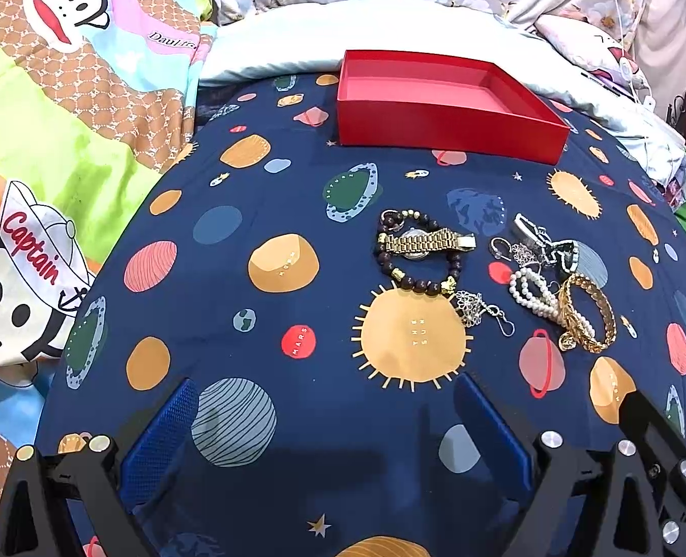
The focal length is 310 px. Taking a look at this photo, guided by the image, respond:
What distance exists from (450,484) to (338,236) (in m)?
0.166

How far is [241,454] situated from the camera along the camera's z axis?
0.129 metres

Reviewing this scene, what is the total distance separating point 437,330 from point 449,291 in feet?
0.088

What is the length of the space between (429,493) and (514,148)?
0.302 m

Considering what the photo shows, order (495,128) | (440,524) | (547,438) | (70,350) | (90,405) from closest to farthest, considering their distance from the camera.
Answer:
(547,438)
(440,524)
(90,405)
(70,350)
(495,128)

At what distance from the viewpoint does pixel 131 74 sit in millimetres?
339

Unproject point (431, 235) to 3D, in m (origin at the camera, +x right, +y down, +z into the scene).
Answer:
(0.058, -0.028, 0.199)

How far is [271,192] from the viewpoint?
244 millimetres

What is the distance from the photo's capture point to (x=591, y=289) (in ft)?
0.574

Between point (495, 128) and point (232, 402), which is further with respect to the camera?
point (495, 128)

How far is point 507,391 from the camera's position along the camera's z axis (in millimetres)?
146

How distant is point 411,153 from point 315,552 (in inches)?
12.00

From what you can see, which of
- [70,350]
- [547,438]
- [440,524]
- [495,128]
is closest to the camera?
[547,438]

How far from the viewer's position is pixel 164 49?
40.2 centimetres

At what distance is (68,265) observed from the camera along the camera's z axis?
224 millimetres

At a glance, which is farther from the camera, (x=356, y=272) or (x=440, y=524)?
(x=356, y=272)

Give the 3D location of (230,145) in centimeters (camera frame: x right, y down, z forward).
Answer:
(-12.0, -14.5, 30.1)

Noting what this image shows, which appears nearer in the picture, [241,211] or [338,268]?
[338,268]

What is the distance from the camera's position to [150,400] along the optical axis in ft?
0.471

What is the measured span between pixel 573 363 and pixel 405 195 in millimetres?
172

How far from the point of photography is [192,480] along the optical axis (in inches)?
4.68

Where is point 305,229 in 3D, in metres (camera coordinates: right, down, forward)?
(-0.026, -0.034, 0.217)

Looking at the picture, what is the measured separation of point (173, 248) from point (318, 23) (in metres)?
0.776
